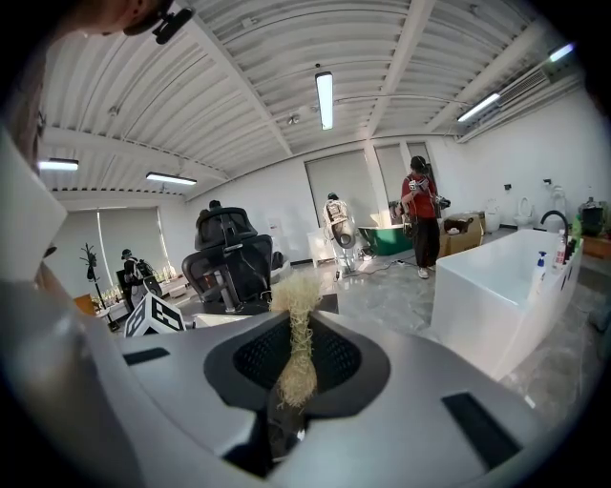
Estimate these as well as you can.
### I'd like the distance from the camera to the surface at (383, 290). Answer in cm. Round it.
160

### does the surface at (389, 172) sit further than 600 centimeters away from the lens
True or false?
False

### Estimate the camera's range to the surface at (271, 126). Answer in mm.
1940

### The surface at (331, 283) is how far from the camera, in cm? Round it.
216

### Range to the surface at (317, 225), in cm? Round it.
344

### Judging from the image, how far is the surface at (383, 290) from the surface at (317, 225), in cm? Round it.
219

